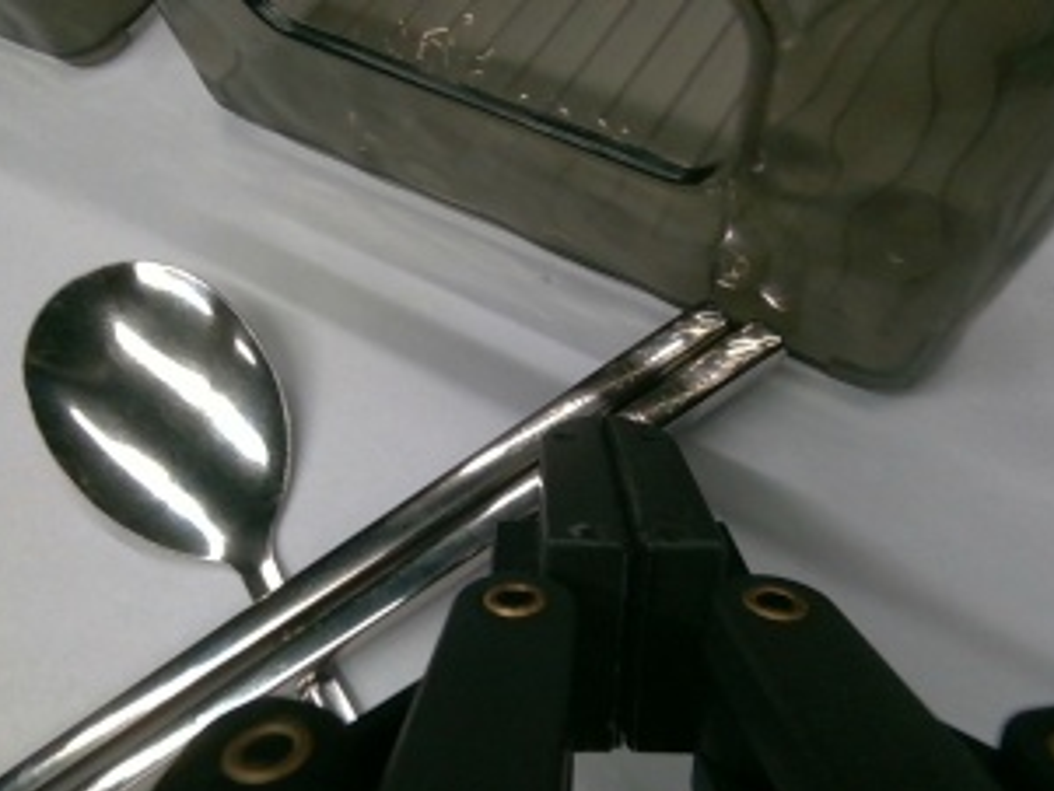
The picture puts the metal spoon at a depth of 0.12 m.
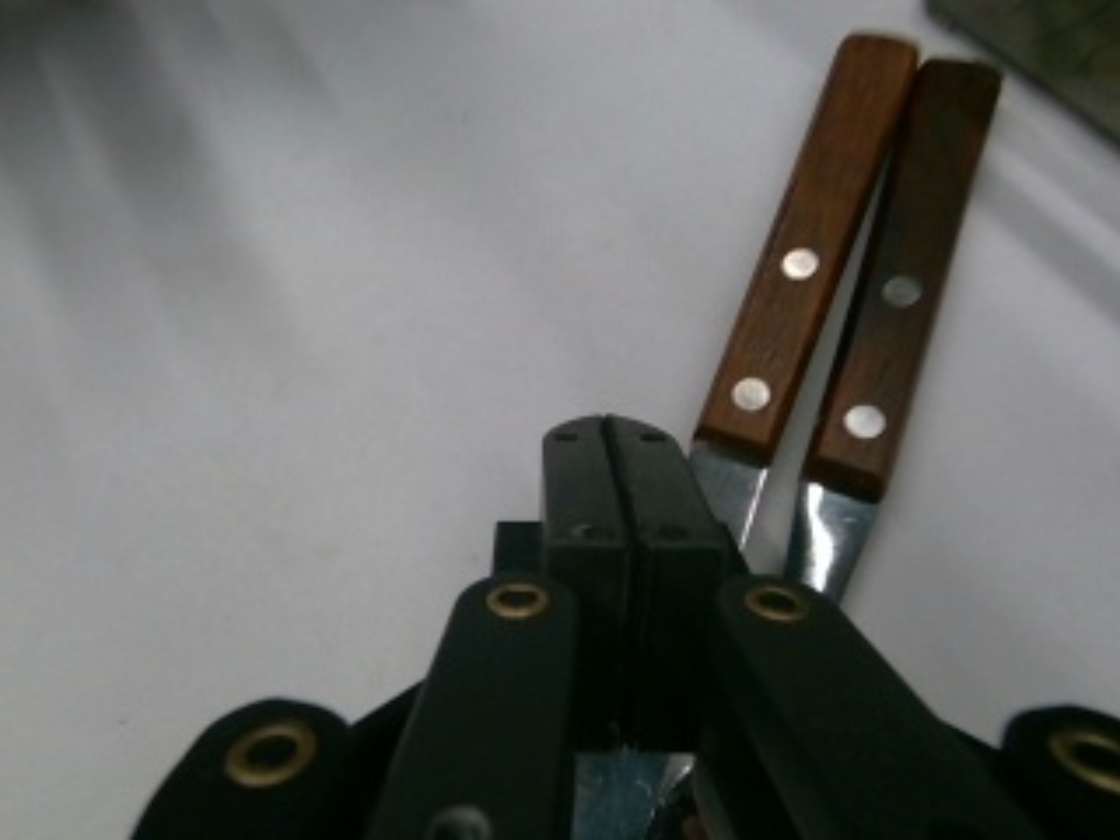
The picture puts the dark wooden handle @ (x=943, y=127) at a depth of 0.14 m.
